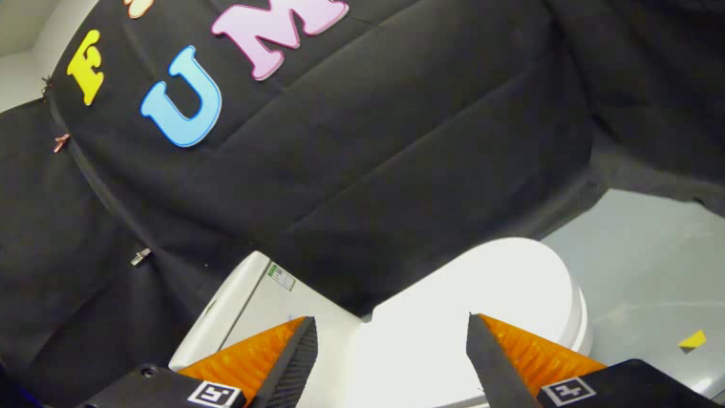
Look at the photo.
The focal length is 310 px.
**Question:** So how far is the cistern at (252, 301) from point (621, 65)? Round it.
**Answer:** 117 centimetres

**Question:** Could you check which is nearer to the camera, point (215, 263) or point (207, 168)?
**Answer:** point (207, 168)

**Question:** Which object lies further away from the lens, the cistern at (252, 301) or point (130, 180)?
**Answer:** point (130, 180)

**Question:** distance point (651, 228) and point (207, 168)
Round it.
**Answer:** 141 centimetres

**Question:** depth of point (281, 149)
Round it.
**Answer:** 91 centimetres

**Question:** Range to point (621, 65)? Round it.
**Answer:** 59 centimetres

